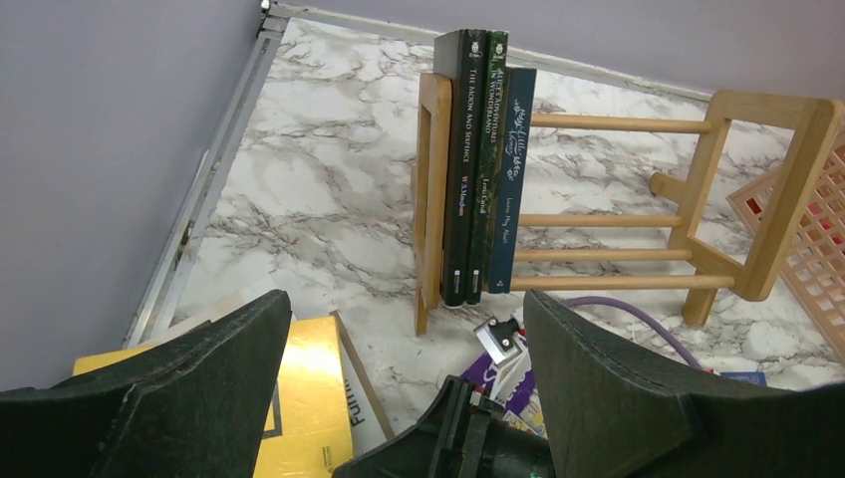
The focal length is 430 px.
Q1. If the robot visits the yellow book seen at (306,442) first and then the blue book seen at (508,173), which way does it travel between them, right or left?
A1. Right

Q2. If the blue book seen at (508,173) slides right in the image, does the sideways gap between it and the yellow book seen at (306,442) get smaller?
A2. No

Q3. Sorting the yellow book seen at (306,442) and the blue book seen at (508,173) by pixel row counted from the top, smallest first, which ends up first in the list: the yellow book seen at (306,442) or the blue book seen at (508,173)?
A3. The blue book

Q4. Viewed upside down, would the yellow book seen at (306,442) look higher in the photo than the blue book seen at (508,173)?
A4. Yes

